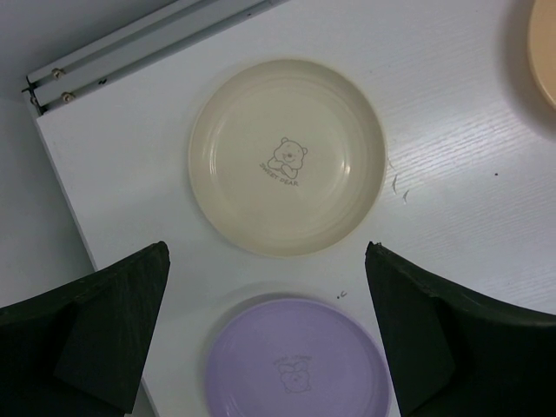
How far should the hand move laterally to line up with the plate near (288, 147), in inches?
Right: 0.6 in.
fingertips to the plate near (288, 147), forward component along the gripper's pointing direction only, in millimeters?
196 mm.
